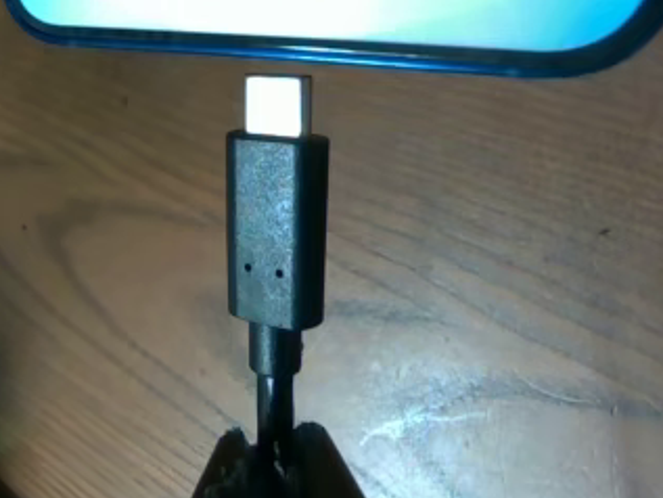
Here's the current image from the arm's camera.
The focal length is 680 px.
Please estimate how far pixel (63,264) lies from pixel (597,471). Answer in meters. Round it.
about 0.26 m
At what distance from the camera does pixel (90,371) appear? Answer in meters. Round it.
about 0.34 m
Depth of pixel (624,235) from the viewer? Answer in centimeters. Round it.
about 24 cm
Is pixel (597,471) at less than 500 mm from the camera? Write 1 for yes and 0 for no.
1
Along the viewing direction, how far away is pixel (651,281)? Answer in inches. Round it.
about 9 in
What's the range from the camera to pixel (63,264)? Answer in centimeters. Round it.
about 35 cm
